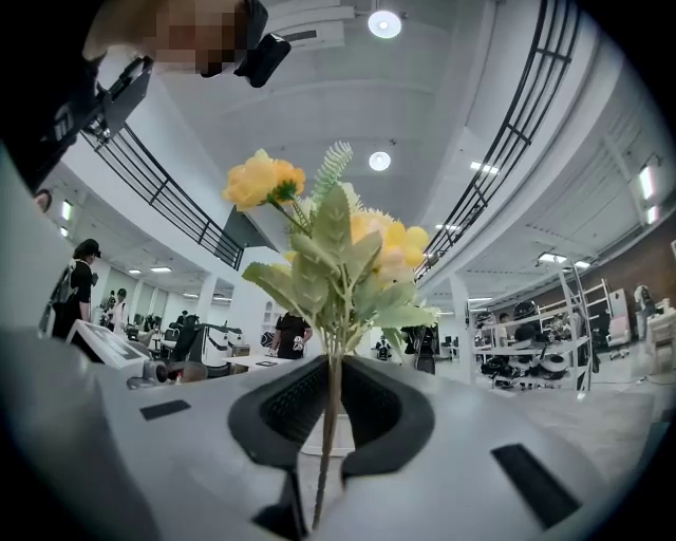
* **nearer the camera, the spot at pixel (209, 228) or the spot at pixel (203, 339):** spot at pixel (203, 339)
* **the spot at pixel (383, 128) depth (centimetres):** 315
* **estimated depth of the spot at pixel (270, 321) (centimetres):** 361
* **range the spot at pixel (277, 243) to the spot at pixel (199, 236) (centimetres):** 356
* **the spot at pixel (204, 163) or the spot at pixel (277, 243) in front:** spot at pixel (204, 163)
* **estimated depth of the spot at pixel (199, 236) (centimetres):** 321
